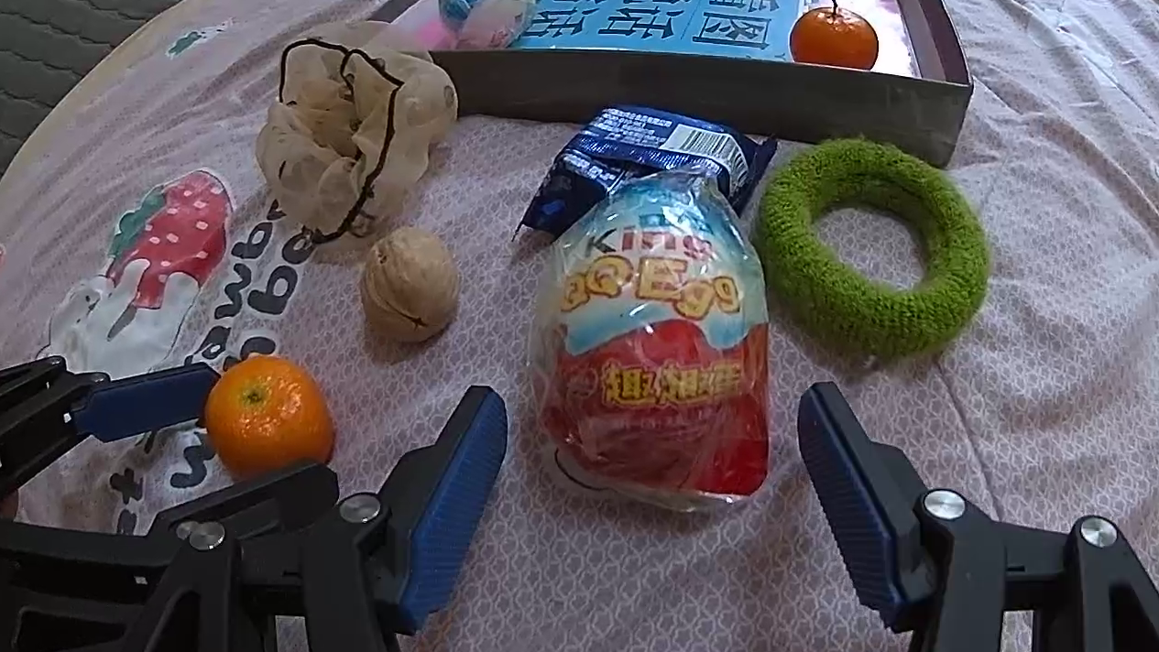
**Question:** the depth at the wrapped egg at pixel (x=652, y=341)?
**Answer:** roughly 10.4 cm

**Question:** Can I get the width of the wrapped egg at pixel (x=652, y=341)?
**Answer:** roughly 5.1 cm

